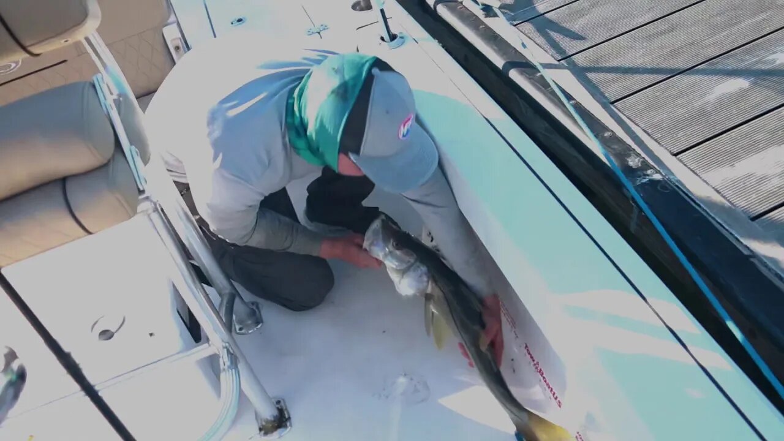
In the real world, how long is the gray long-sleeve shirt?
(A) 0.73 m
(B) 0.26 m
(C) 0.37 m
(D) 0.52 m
A
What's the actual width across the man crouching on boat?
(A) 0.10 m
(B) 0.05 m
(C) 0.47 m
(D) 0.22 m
C
